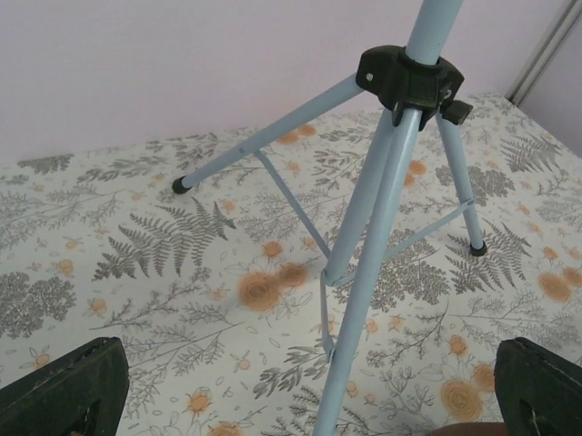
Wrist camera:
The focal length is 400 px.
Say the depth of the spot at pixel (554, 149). 67.9 cm.
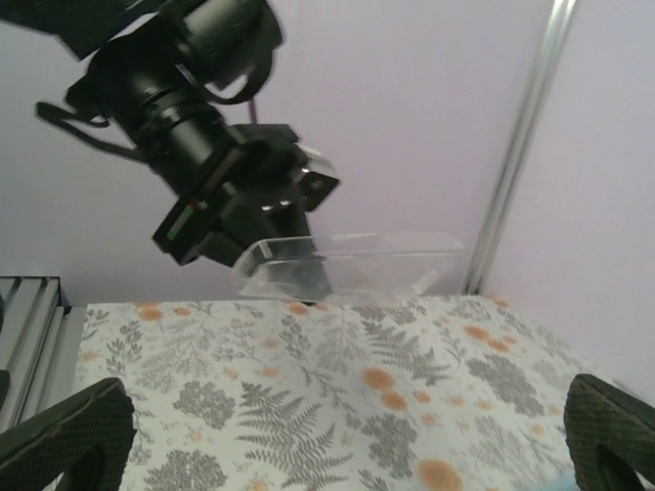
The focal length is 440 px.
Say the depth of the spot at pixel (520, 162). 79.6 cm.
